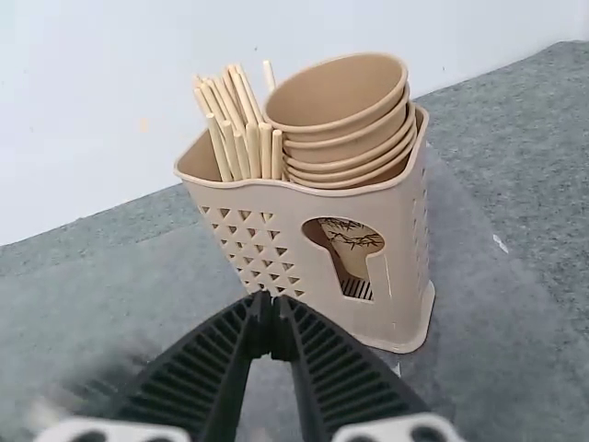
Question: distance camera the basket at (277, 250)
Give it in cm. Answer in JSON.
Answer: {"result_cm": 28.0}

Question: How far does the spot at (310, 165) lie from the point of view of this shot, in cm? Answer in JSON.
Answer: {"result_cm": 20.7}

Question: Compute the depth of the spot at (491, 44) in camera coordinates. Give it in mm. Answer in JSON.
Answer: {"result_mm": 552}

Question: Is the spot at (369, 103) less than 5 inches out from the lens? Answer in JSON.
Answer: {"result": false}

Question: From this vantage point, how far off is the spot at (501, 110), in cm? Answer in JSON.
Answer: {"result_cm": 50.1}

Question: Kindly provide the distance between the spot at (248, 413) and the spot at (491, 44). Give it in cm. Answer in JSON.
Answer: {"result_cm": 53.6}

